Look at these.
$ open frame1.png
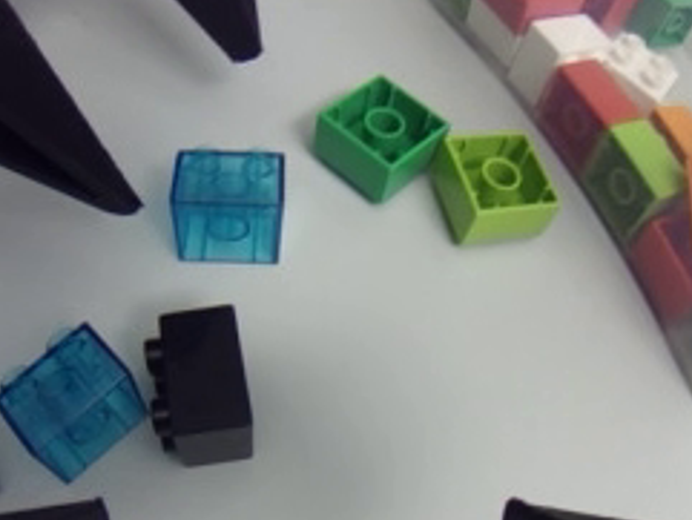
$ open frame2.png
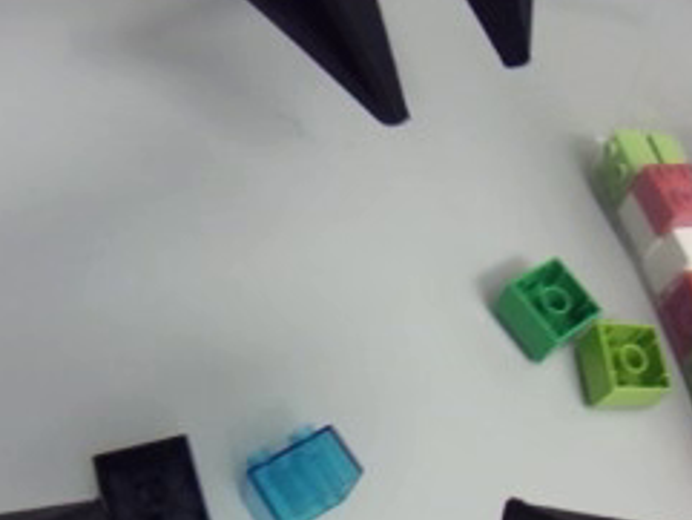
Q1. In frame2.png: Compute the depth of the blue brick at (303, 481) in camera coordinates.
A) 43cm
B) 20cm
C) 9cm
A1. B

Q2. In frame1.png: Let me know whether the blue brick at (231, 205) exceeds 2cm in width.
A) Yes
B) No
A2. A

